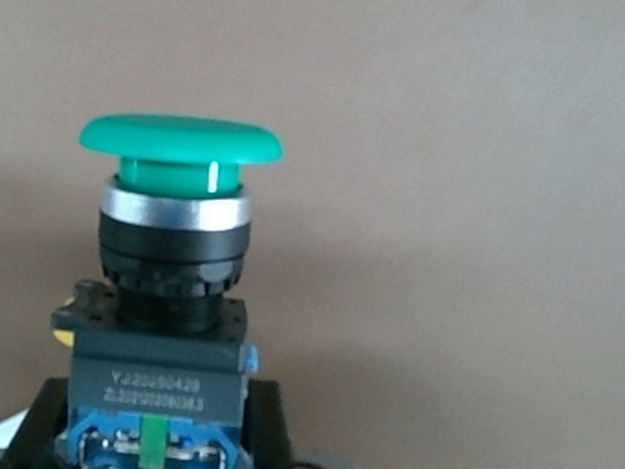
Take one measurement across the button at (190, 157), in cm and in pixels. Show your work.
Real size ≈ 3.0 cm
Edges: (96, 150), (257, 162)
Size in pixels = √((257 − 96)² + (162 − 150)²) = 161 px
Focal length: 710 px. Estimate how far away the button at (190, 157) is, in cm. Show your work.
Depth = focal length × real size / size in pixels = 710 × 3.0 / 161 = 13.2 cm
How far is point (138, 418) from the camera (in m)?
0.14
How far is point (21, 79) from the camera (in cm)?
38.3
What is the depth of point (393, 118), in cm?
33.7
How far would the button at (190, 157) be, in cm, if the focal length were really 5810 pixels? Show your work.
Depth = focal length × real size / size in pixels = 5810 × 3.0 / 161 = 108.3 cm
